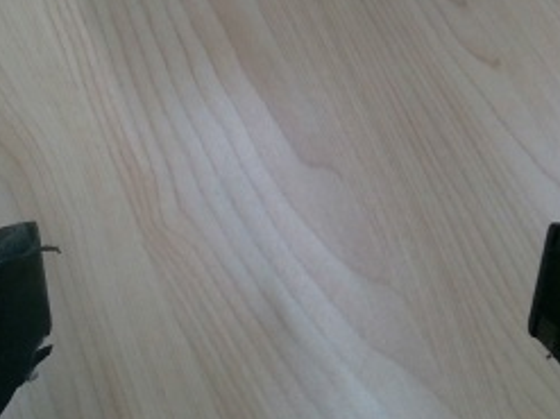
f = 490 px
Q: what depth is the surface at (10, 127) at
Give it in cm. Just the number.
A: 18.5
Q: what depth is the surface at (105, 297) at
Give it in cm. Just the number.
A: 18.0
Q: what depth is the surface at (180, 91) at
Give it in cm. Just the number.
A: 20.1
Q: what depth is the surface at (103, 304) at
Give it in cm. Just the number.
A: 17.9
